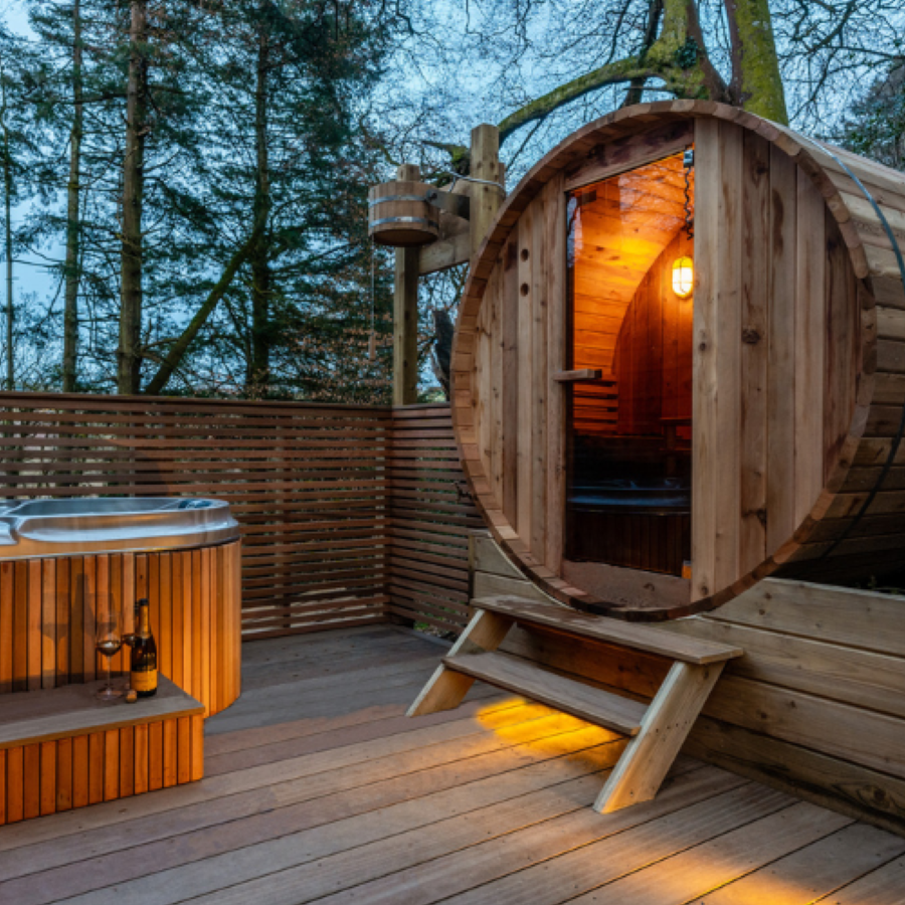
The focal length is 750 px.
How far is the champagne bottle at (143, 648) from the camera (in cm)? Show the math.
Edges: (143, 598), (143, 697)
Actual size ≈ 33.8 cm
Size in the image = 697 - 598 = 99 px
Depth = focal length * actual size / size in the image = 750 * 33.8 / 99 = 256.1 cm
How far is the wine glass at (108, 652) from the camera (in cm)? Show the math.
Edges: (111, 638), (111, 699)
Actual size ≈ 21.0 cm
Size in the image = 699 - 638 = 61 px
Depth = focal length * actual size / size in the image = 750 * 21.0 / 61 = 258.2 cm
